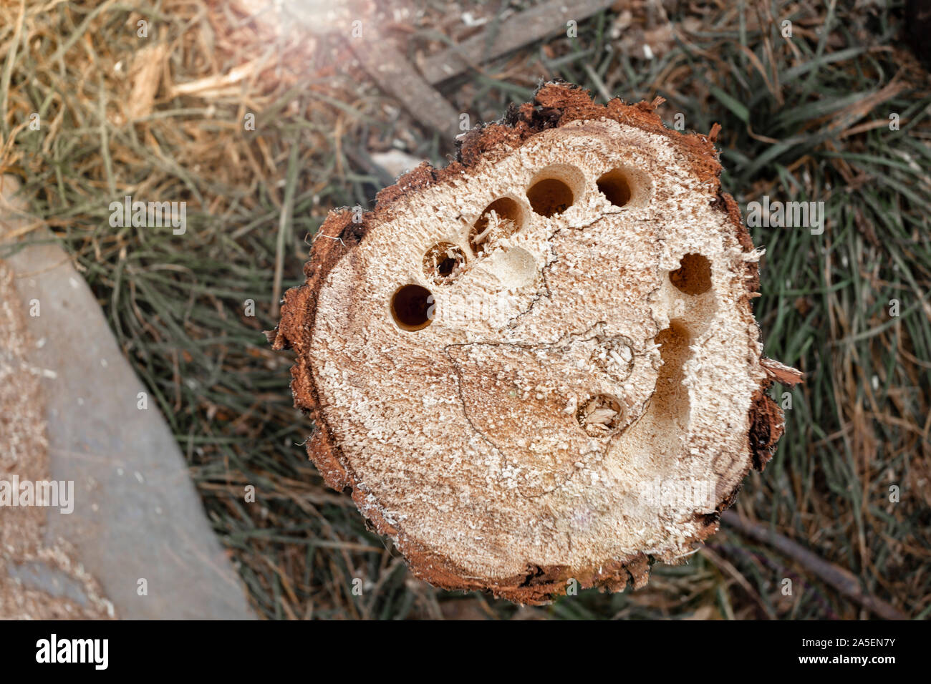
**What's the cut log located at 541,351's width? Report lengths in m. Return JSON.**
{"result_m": 0.220}

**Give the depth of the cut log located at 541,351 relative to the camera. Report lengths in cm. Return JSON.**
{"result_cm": 33.4}

